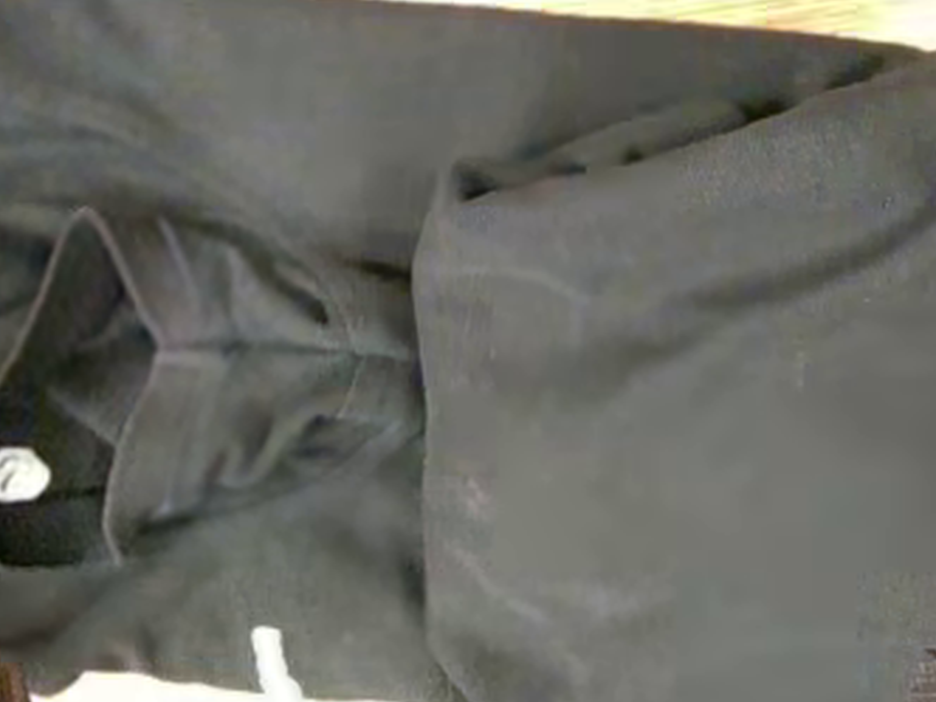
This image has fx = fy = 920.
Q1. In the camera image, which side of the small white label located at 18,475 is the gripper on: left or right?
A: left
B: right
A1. B

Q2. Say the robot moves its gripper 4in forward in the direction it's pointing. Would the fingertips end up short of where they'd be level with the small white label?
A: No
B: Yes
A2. B

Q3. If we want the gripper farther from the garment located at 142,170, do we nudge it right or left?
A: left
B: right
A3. B

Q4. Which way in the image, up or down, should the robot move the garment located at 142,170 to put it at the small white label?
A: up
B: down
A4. B

